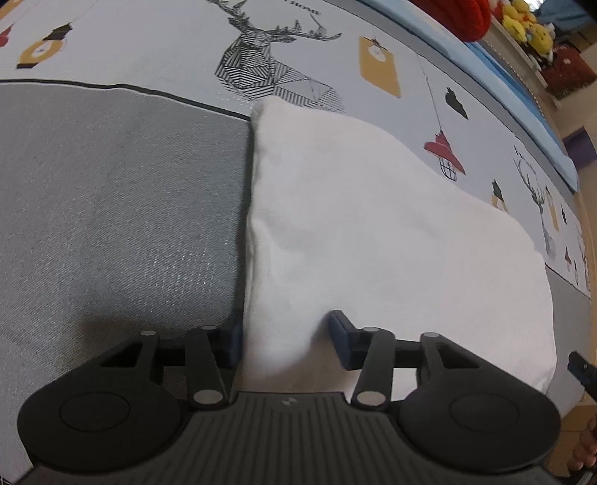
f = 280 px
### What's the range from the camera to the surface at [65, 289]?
124 mm

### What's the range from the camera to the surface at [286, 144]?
178 mm

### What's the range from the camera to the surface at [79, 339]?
121 mm

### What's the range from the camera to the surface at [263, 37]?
228 mm

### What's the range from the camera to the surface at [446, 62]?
409 mm

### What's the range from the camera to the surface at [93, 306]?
129 mm

